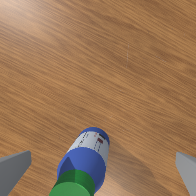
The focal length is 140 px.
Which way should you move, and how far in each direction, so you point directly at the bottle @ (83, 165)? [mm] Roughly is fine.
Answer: 17 millimetres to the left, 14 millimetres down.
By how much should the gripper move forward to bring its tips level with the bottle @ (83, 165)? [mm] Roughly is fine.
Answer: 12 millimetres.
